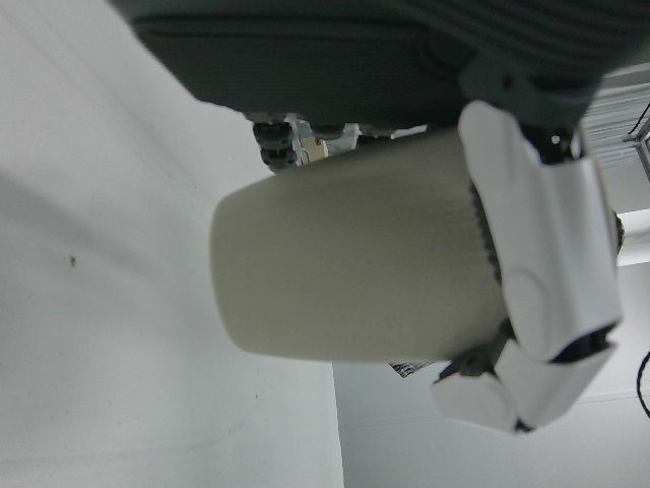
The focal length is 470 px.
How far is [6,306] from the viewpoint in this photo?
0.260 m

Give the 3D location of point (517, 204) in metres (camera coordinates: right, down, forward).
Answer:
(0.032, -0.006, 0.078)

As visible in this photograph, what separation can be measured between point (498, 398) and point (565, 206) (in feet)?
0.145

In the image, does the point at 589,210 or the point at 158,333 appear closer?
the point at 589,210

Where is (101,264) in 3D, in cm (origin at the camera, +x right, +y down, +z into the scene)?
(-16.7, 1.7, 34.7)

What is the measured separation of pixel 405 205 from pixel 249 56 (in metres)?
0.049

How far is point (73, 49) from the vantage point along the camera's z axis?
35.5 cm

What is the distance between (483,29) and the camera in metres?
0.062

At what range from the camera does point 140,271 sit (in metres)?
0.398

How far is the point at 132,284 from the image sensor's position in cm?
38.3

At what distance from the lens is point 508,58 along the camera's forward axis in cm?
6.5

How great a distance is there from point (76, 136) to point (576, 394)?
1.180ft

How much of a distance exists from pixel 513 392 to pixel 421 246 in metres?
0.036

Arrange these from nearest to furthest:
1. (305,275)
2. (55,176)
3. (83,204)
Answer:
(305,275)
(55,176)
(83,204)

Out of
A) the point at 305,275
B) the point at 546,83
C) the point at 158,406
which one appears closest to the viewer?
the point at 546,83

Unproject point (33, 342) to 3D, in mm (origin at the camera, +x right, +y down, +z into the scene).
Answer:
(-172, 59, 274)

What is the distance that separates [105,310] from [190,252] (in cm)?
16.1

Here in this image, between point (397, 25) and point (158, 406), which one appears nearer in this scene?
point (397, 25)

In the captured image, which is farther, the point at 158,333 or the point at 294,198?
the point at 158,333

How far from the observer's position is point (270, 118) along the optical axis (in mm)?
145

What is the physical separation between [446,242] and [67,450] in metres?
0.288

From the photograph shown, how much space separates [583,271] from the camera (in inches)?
3.02

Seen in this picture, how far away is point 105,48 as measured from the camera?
1.311ft
